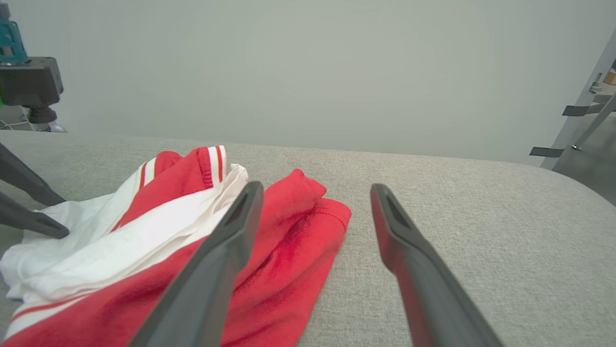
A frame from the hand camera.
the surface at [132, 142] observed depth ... 371 mm
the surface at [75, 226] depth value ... 216 mm
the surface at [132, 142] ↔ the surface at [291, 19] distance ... 331 mm
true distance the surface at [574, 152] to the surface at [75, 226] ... 1861 mm
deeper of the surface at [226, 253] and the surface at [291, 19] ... the surface at [291, 19]
